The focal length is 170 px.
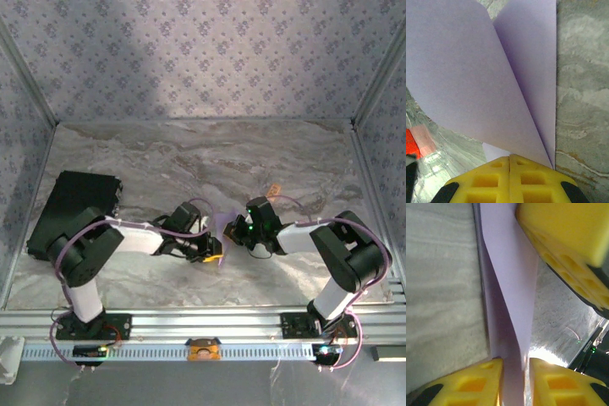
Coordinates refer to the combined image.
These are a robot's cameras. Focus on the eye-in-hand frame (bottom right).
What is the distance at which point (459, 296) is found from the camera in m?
0.064

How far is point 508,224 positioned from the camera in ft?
0.224

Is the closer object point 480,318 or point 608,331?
point 480,318

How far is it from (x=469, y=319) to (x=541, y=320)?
72 millimetres

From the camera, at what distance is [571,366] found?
0.981 ft

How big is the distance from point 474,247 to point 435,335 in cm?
3.6

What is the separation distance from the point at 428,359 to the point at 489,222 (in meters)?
0.056

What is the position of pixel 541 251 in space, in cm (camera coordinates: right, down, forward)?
(1.7, -2.6, 8.0)

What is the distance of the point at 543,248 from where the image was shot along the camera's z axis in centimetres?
7.6

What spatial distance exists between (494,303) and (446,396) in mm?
41

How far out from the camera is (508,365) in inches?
4.11

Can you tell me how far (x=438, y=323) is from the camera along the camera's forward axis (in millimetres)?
62

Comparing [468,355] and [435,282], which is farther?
[468,355]

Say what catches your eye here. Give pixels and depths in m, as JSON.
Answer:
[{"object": "folded paper", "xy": [511, 266], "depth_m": 0.079}]

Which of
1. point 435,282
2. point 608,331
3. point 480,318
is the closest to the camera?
point 435,282

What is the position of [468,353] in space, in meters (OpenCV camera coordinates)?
(-0.019, 0.023, 0.080)

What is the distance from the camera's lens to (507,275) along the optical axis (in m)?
0.079

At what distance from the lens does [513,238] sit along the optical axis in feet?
0.239
